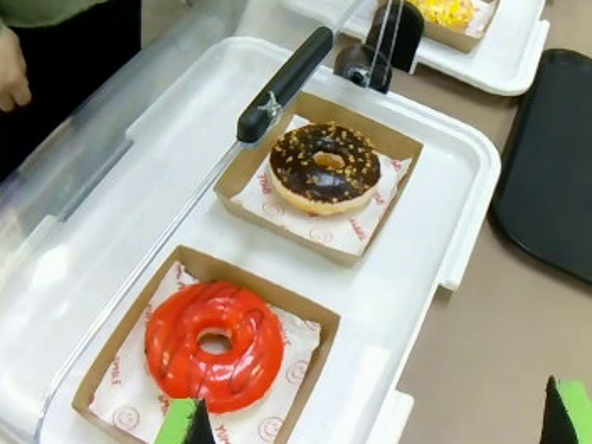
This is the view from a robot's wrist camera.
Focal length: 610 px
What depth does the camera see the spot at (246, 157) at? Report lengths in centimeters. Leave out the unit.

50.9

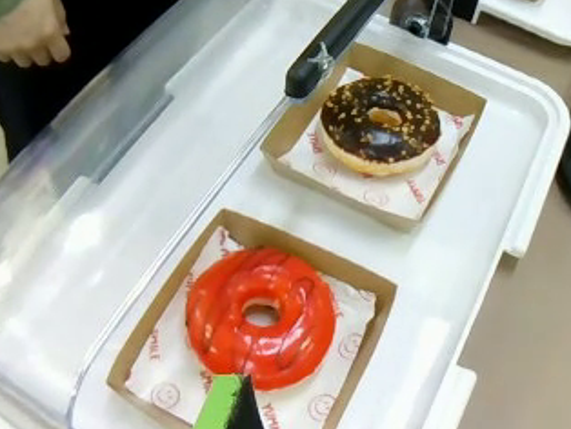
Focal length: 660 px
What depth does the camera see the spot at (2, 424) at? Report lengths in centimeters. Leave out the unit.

36.9

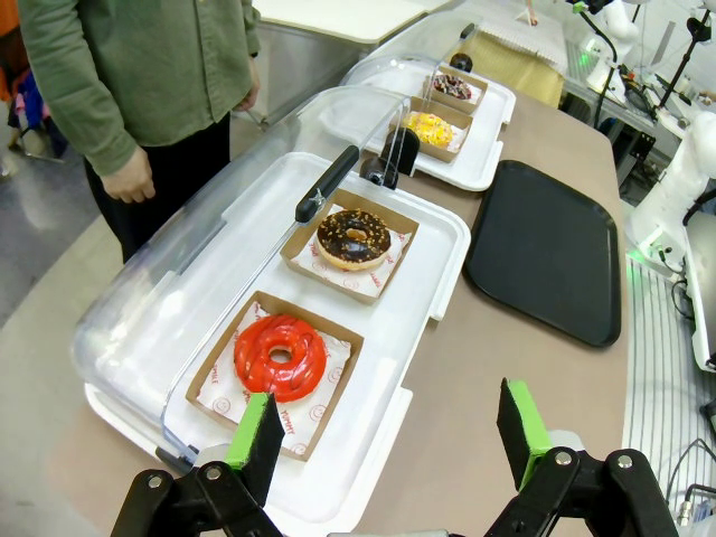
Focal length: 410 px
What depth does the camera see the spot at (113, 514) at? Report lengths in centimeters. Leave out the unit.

29.8

